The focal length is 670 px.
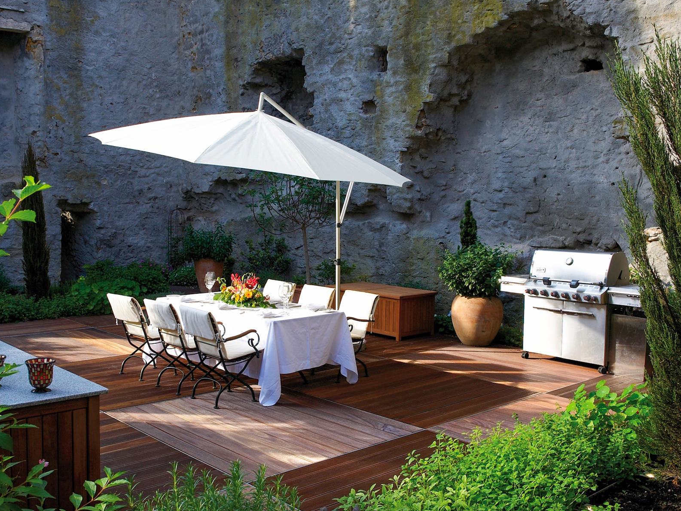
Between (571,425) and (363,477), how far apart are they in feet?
4.44

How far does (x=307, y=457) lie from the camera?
4731mm

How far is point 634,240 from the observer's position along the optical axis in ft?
13.0

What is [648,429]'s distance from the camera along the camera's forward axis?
4158 mm

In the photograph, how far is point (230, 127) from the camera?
5.95 m

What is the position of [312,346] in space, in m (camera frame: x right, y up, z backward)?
(-0.27, -0.87, -6.39)

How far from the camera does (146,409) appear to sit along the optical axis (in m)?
5.77

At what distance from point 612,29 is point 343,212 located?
4101 mm

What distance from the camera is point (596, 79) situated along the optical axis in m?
9.21

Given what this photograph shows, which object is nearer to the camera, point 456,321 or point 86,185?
point 456,321

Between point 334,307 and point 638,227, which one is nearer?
point 638,227

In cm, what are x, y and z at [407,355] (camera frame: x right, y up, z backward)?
(83, -123, -833)

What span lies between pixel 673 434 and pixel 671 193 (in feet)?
4.56

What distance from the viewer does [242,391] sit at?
6.47m

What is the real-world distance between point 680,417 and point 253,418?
318cm

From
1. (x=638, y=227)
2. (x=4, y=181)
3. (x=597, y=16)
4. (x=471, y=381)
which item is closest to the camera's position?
(x=638, y=227)

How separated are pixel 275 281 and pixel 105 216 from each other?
708 centimetres

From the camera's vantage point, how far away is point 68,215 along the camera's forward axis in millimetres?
13538

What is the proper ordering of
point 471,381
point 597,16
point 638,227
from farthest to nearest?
point 597,16 → point 471,381 → point 638,227

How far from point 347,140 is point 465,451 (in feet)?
24.9

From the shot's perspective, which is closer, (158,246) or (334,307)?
(334,307)

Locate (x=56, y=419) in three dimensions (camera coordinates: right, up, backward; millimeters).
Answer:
(-1310, -755, -3012)

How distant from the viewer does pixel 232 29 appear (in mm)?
13463
